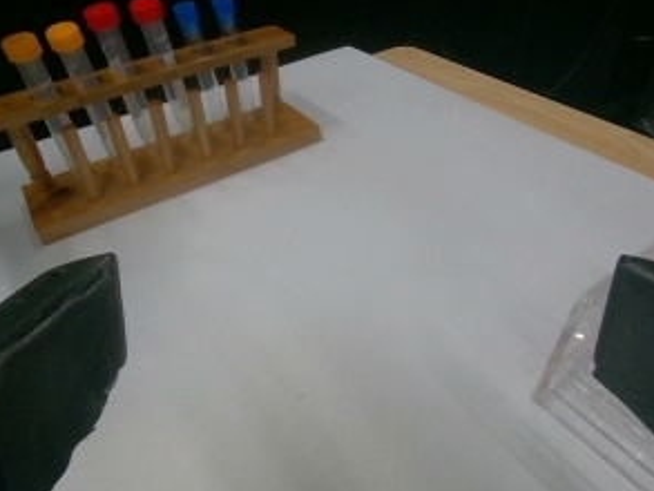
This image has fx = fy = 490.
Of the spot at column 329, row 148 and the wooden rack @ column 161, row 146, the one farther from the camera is the spot at column 329, row 148.
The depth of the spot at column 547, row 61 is 1417 mm.
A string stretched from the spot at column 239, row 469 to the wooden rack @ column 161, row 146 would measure 246 mm.
